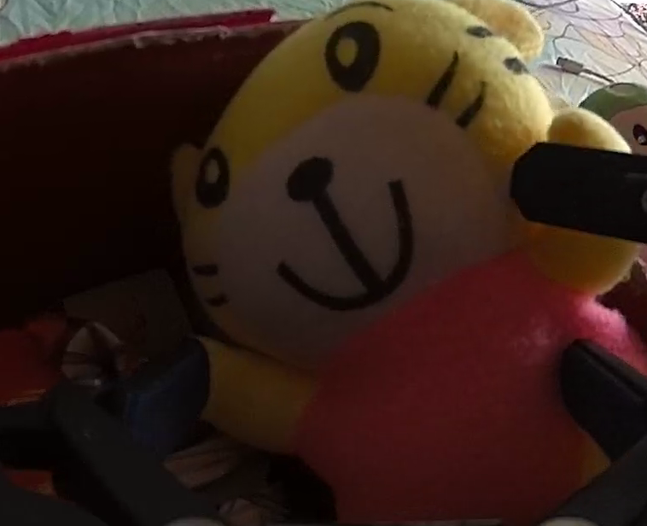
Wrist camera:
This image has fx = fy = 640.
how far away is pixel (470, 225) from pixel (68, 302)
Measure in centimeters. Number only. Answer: 15.4
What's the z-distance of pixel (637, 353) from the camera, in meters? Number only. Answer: 0.144
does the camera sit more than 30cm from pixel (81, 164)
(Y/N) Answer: N.
